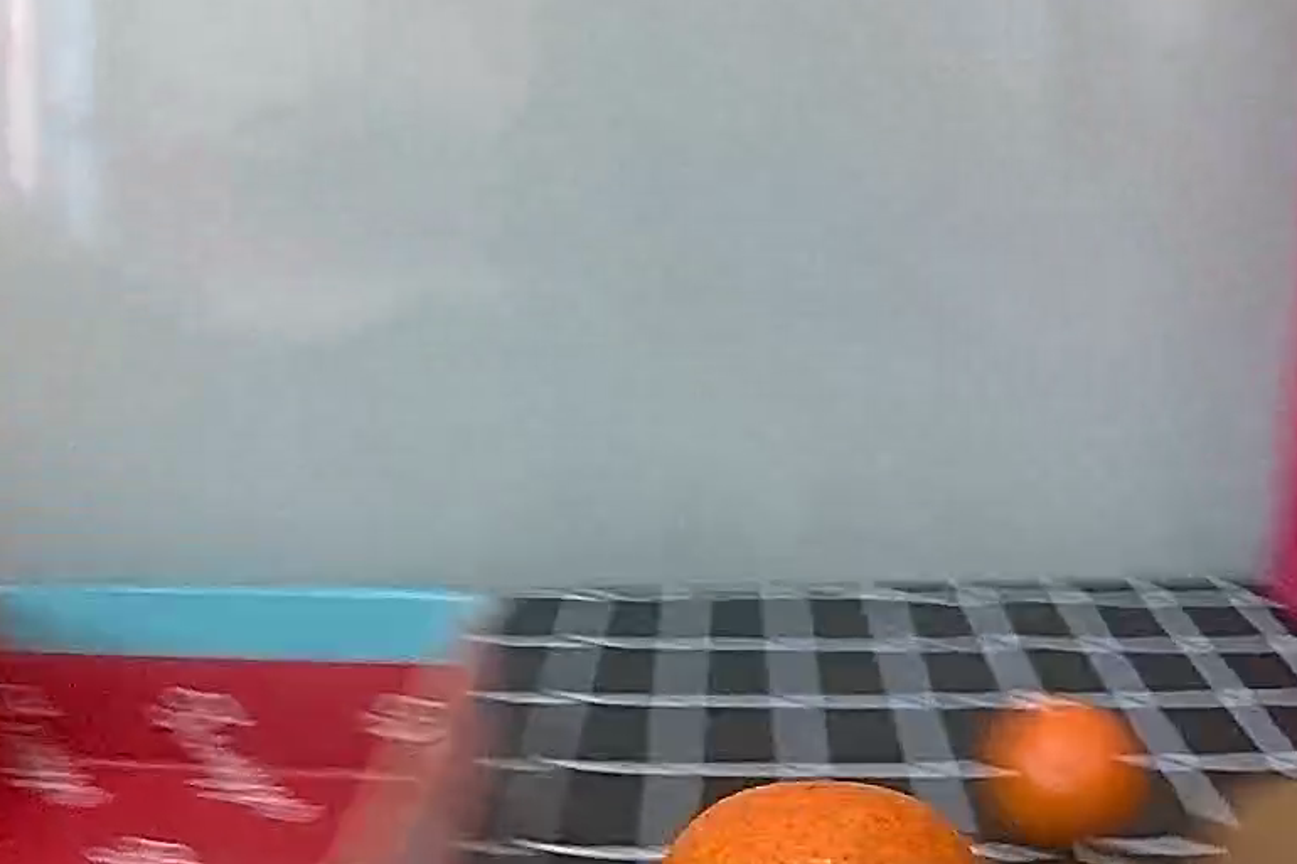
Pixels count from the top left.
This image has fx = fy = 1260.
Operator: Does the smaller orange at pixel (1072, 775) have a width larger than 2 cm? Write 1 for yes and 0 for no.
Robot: 1
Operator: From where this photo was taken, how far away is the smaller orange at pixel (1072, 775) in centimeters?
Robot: 32.9
